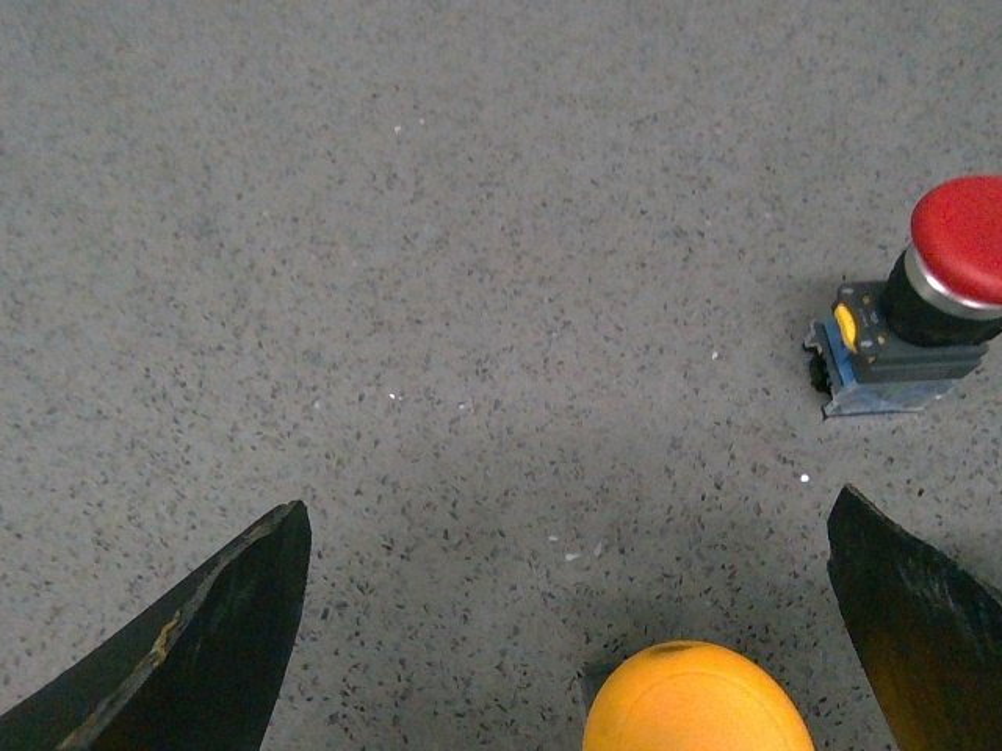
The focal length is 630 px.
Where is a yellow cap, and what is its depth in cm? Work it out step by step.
Location: (697, 701)
Edges: (597, 695), (786, 695)
Apparent size = 786 − 597 = 189 px
Actual size ≈ 3.2 cm
Distance from the camera = focal length × actual size ÷ apparent size = 630 × 3.2 ÷ 189 = 10.7 cm
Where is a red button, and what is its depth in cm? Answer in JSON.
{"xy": [952, 249], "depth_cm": 14.5}
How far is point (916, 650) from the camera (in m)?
0.08
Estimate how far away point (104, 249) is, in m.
0.26
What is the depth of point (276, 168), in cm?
27.3
